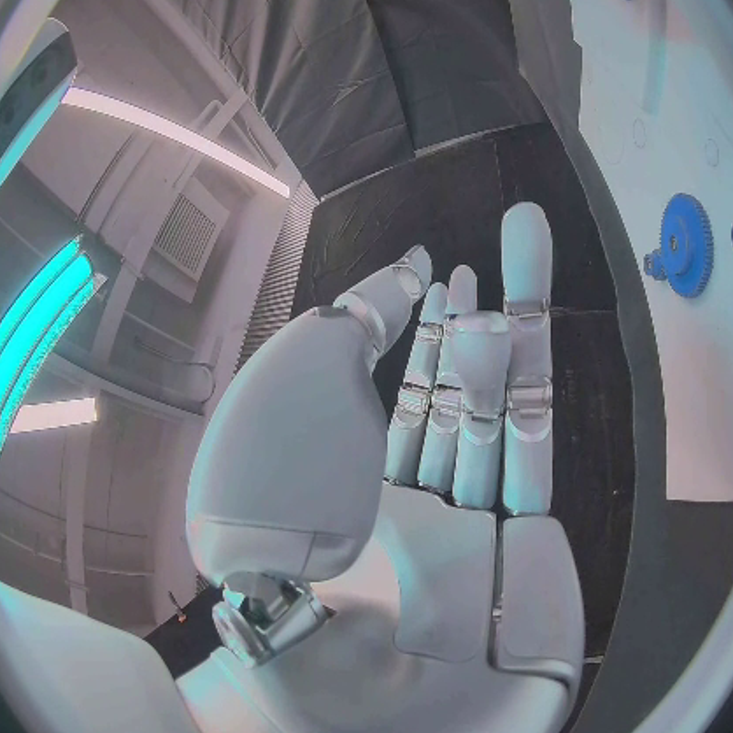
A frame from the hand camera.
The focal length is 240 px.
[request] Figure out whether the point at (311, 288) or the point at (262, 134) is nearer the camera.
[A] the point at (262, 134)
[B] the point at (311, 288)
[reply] B
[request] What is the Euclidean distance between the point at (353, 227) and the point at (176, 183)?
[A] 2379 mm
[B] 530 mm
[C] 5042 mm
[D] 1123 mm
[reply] D
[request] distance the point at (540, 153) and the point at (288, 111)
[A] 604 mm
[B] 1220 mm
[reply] B
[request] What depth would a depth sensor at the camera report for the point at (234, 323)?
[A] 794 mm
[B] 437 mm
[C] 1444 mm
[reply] C
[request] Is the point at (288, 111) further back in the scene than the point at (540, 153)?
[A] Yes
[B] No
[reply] A
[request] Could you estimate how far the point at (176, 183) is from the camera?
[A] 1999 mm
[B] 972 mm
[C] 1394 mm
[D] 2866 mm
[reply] B
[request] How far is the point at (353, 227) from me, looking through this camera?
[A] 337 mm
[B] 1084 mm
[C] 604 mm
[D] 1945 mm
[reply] B
